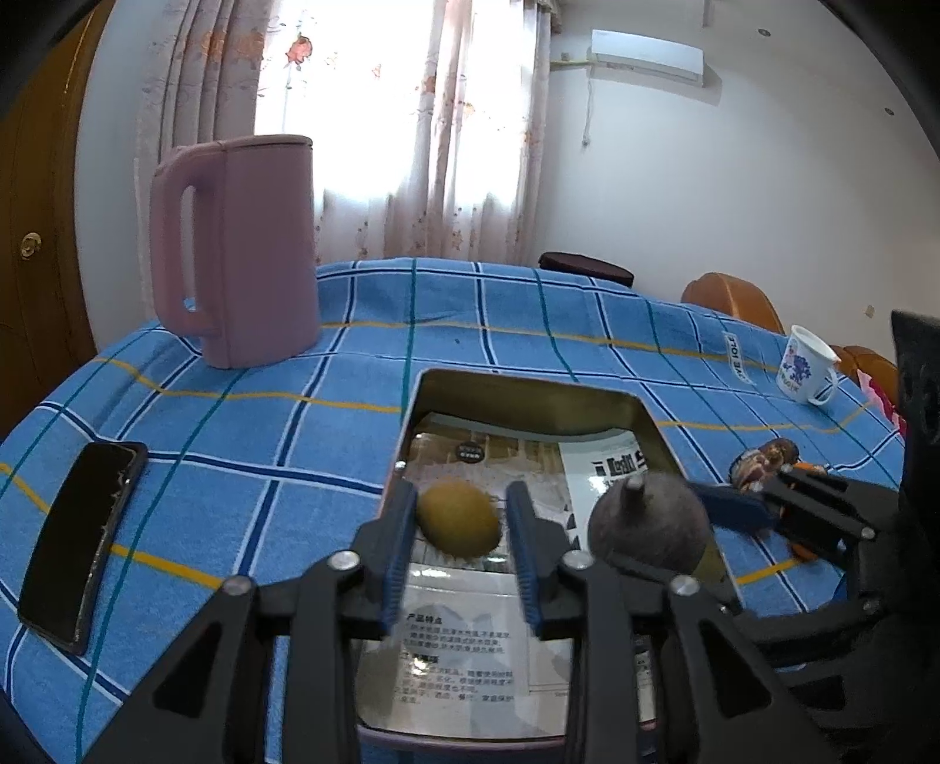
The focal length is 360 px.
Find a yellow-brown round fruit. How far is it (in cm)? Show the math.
Position in the image: (458, 520)
Edges: (441, 480), (474, 557)
Span in pixels = √((474 - 441)² + (557 - 480)²) = 84 px
Physical span ≈ 2.6 cm
Distance from the camera = focal length × physical span / span in pixels = 360 × 2.6 / 84 = 11.1 cm
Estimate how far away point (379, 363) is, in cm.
31.4
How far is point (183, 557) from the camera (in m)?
0.129
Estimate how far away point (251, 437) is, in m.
0.211
